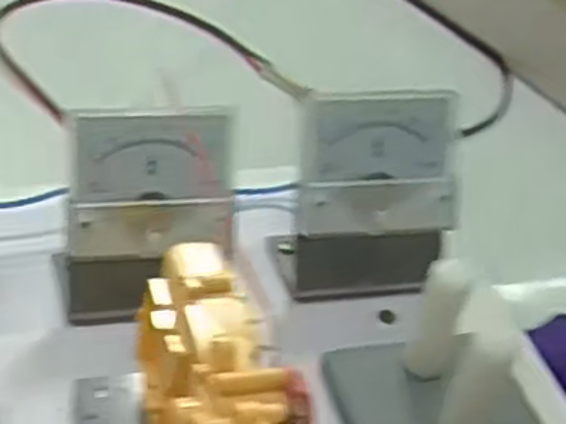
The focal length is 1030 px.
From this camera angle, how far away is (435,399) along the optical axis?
0.383 m

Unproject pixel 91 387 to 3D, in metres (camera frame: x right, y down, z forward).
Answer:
(-0.070, 0.064, 0.369)

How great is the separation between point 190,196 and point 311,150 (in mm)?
51

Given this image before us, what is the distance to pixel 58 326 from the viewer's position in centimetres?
39.2

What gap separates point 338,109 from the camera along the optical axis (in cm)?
40.1

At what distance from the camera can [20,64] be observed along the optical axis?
632mm

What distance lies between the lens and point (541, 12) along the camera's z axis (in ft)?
2.111

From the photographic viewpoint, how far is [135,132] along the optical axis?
1.243 ft

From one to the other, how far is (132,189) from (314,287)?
87 mm

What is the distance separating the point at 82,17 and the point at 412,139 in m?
0.301

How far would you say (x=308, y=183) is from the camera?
409mm

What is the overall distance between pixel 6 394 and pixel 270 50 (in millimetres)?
371

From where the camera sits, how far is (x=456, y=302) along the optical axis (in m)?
0.371

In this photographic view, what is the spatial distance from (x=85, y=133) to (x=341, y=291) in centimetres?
12.3

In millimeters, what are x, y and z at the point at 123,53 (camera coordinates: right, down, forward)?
(-100, -99, 637)

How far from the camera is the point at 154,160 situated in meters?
0.383

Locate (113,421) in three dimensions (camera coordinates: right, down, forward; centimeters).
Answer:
(-5.9, 7.4, 35.7)
